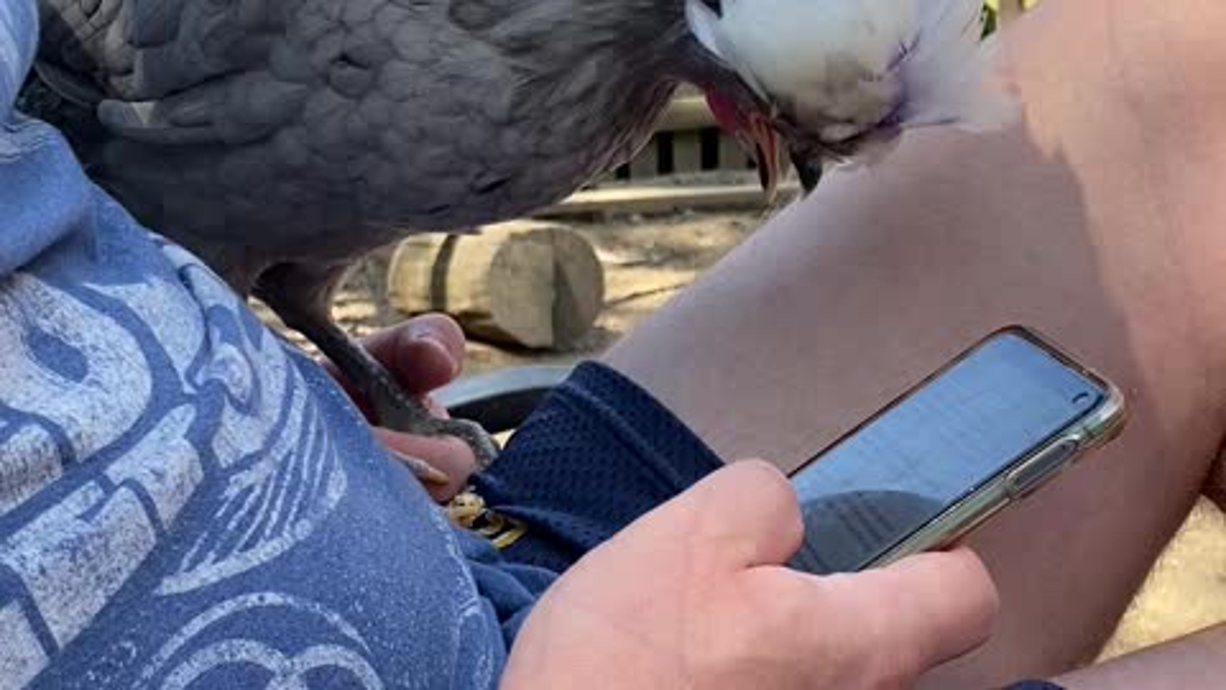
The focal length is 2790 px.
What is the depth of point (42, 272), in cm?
73.1
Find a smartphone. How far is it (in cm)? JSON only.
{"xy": [951, 453], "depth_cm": 87.0}
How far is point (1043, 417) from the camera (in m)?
0.86
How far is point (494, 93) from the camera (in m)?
1.10
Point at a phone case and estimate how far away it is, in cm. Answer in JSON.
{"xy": [1022, 466], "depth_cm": 84.6}
